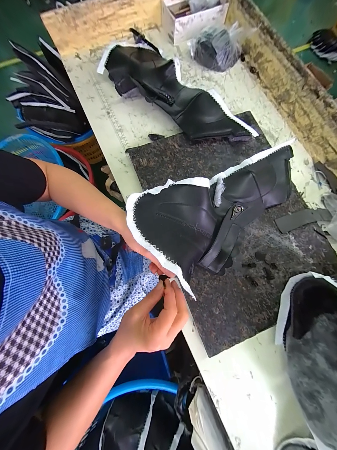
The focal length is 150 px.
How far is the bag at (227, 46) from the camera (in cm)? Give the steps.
Edge pixels: (191, 56), (257, 28)
True size ≈ 21.1 cm
Size in pixels = sqrt((257 - 191)^2 + (56 - 28)^2) = 72 px
Depth = focal length * true size / size in pixels = 150 * 21.1 / 72 = 44.0 cm
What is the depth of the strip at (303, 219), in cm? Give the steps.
Edge pixels: (276, 226), (329, 211)
True size ≈ 12.6 cm
Size in pixels = sqrt((329 - 276)^2 + (226 - 211)^2) = 55 px
Depth = focal length * true size / size in pixels = 150 * 12.6 / 55 = 34.4 cm
